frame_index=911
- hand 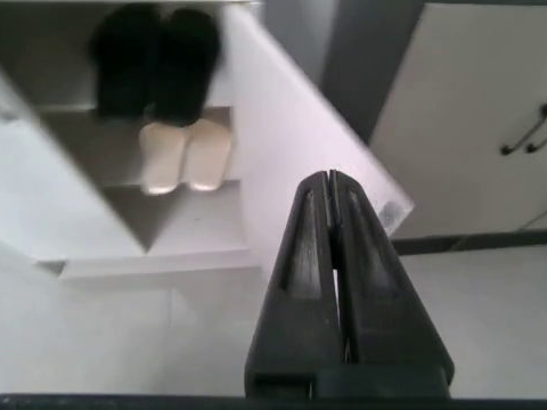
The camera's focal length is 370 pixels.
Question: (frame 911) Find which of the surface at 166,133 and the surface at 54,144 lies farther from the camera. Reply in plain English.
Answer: The surface at 166,133 is deeper.

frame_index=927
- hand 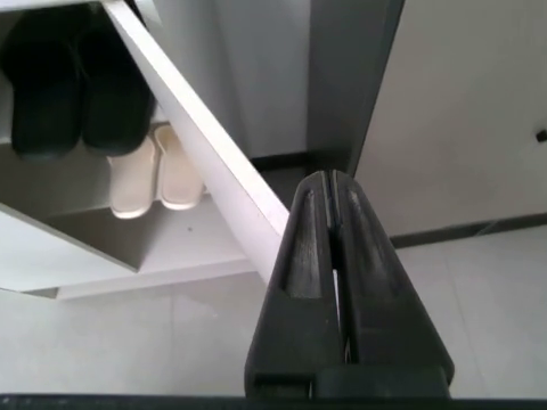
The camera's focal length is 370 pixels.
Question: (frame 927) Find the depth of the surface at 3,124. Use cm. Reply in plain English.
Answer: Somewhere near 48.1 cm.

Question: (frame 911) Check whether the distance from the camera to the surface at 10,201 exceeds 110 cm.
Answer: Nope.

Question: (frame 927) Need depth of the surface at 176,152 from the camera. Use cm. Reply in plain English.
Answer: Roughly 68.4 cm.

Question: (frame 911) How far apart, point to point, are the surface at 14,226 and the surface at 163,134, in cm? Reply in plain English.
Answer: Approximately 33.7 cm.

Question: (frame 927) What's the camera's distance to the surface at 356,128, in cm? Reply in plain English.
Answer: Close to 41.2 cm.

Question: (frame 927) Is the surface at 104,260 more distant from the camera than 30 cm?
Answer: Yep.

